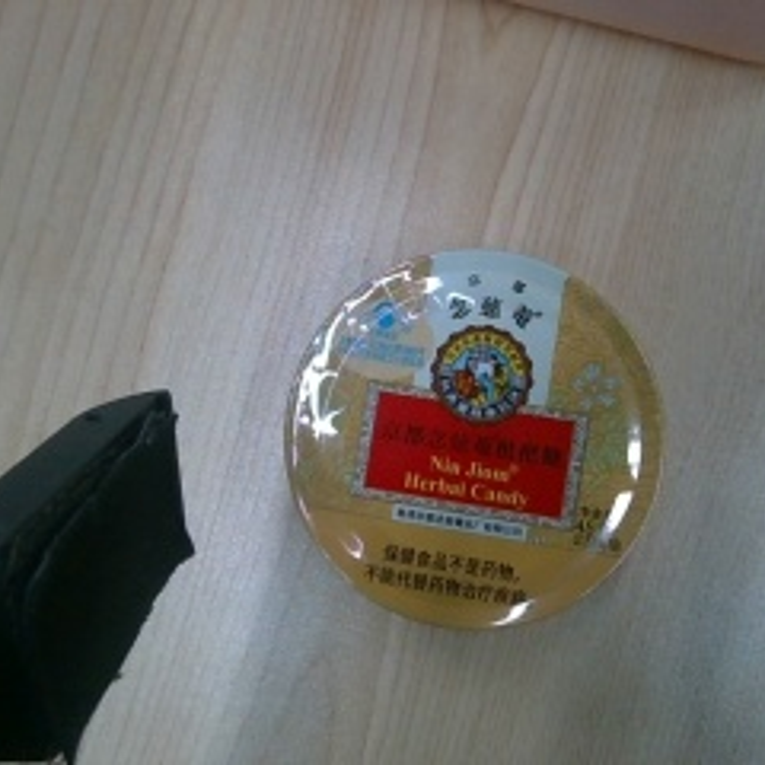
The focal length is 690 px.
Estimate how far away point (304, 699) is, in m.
0.15
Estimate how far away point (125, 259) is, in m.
0.15
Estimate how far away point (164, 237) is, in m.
0.15
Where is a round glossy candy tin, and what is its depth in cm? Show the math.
Position in the image: (476, 409)
Endpoints: (474, 253), (474, 626)
Size in the image = 626 − 253 = 373 px
Physical size ≈ 6.8 cm
Depth = focal length × physical size ÷ size in the image = 690 × 6.8 ÷ 373 = 12.6 cm
